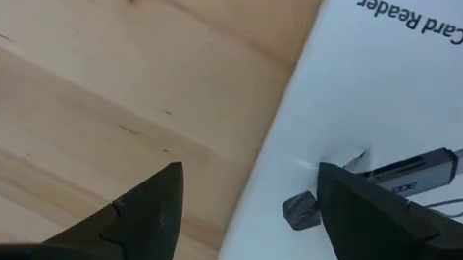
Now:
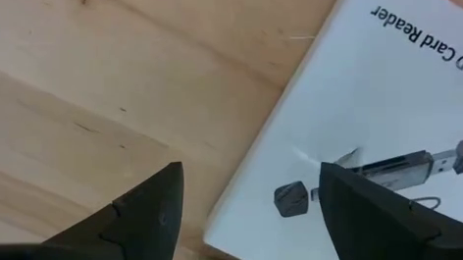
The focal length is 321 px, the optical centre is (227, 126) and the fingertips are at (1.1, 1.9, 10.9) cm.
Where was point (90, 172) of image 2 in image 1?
[132, 175]
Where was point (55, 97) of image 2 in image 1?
[100, 98]
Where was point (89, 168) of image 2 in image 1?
[131, 171]
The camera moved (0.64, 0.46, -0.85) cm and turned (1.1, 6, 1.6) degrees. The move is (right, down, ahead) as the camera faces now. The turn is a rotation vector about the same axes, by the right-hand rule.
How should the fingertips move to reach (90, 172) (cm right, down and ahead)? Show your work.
Match in image 1: (132, 175)
Lens distortion: small, but the shift is too small to rely on once the turn is undone
Depth: about 14.0 cm
Right of the camera = (x - centre x) * depth / focal length = (90 - 227) * 14.0 / 321 = -6.0 cm
Down from the camera = (y - centre y) * depth / focal length = (172 - 126) * 14.0 / 321 = 2.0 cm
Offset = (right, down, depth) - fingertips = (-6.0, 2.0, 14.0) - (1.1, 1.9, 10.9) = (-7.1, 0.1, 3.1) cm
If I closed now, would that point be between the fingertips? no
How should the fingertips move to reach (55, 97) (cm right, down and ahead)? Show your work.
Match in image 1: (100, 98)
Lens distortion: small
Corrected for the turn = (100, 98) rotated by (-1.1, -6, -1.6) degrees = (59, 107)
Parallax in y = 107 - 97 = 10 px
Pixels from centre = 107 - 126 = -19 px
Depth = (focal length * move down - pixels from centre * move ahead) / parallax = (321 * 0.46 - (-19) * (-0.85)) / 10 = (147.66 - 16.15) / 10 = 131.51 / 10 = 13.2 cm
Right of the camera = (x - centre x) * depth / focal length = (55 - 227) * 13.2 / 321 = -7.1 cm
Down from the camera = (y - centre y) * depth / focal length = (97 - 126) * 13.2 / 321 = -1.2 cm
Offset = (right, down, depth) - fingertips = (-7.1, -1.2, 13.2) - (1.1, 1.9, 10.9) = (-8.2, -3.1, 2.3) cm
If I closed now, would that point be between the fingertips? no
